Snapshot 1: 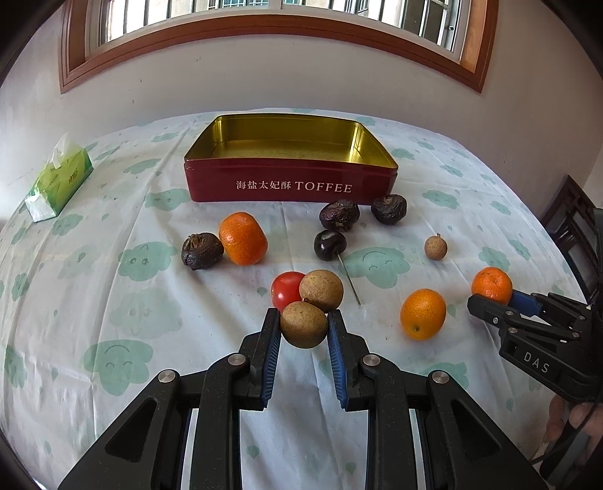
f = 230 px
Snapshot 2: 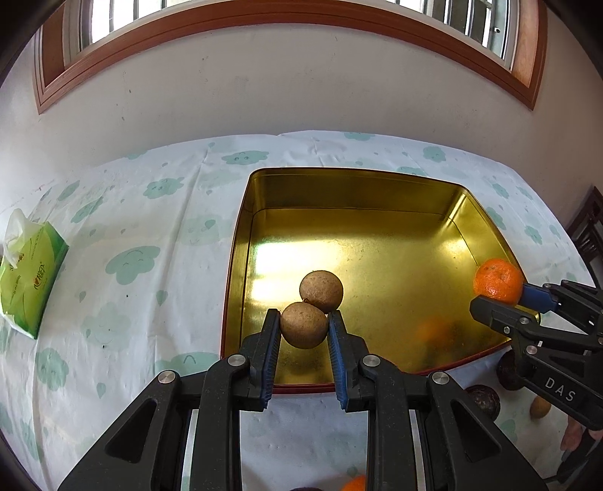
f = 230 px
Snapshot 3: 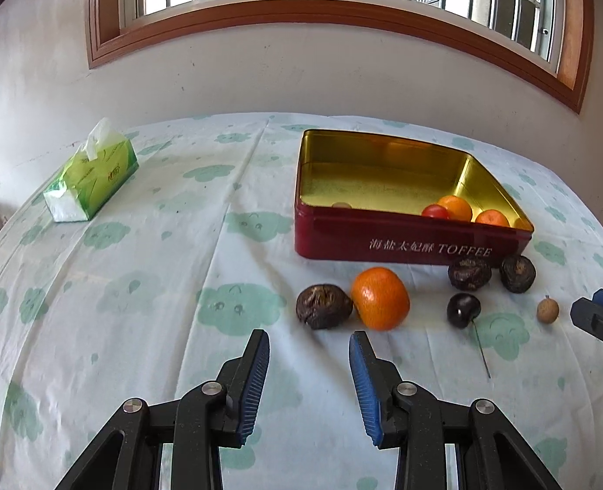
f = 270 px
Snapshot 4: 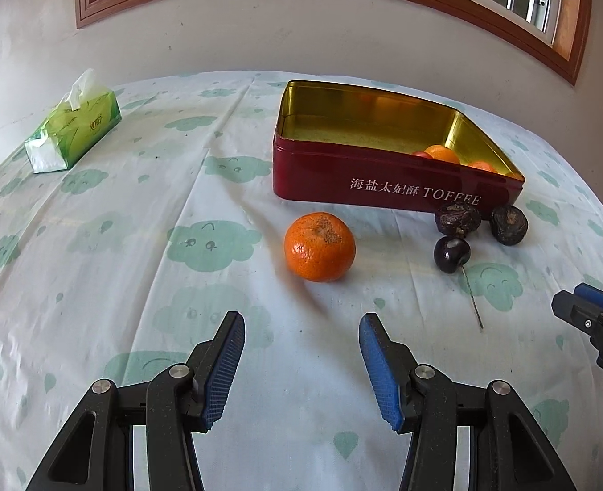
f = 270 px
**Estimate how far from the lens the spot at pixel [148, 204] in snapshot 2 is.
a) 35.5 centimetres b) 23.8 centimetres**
b

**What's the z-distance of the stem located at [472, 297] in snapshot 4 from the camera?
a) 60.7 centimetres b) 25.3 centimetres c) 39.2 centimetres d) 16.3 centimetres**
d

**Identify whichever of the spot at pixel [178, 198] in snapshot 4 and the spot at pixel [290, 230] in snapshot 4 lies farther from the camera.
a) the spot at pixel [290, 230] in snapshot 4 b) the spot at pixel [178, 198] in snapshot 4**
b

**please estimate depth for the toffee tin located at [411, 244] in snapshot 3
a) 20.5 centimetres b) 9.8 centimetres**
a

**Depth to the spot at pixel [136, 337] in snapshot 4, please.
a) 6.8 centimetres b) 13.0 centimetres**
b

